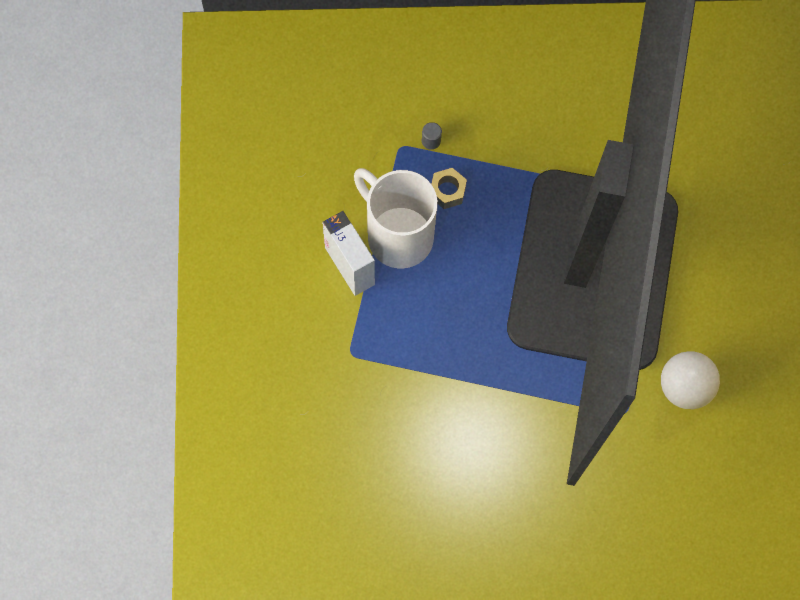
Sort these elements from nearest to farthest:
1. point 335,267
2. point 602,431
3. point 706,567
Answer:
1. point 602,431
2. point 706,567
3. point 335,267

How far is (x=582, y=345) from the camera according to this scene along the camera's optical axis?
5.182 feet

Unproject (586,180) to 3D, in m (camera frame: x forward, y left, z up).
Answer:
(1.642, -0.216, 0.138)

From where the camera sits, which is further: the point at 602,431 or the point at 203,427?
the point at 203,427

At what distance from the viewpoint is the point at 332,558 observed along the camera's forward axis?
1514 millimetres

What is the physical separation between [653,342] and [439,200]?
290mm

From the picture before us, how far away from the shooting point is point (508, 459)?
155.0cm

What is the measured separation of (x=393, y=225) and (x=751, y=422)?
0.457 m

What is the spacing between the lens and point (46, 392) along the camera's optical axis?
2.426 m

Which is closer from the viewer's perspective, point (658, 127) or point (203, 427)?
point (658, 127)

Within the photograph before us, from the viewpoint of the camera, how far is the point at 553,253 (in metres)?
1.613

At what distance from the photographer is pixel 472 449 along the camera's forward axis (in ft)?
5.096

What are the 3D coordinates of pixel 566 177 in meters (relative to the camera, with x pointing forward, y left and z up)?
(1.643, -0.193, 0.142)

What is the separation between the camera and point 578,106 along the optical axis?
1685 millimetres

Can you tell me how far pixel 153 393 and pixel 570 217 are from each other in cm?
104.2

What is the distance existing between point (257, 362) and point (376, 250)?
0.183 meters

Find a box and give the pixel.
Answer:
[349,253]

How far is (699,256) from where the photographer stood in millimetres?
1627

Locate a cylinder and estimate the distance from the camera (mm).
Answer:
[431,135], 1639 mm
